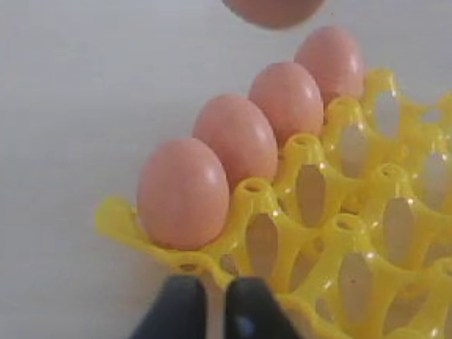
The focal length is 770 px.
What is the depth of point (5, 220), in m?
0.342
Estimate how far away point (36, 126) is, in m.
0.408
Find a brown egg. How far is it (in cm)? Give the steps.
Pixel: (284, 93)
Edge pixels: (269, 68), (310, 133)
Apparent size = √((310 − 269)² + (133 − 68)²) = 77 px
True size ≈ 3.3 cm
Depth = focal length × true size / apparent size = 770 × 3.3 / 77 = 33.0 cm
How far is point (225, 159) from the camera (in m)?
0.316
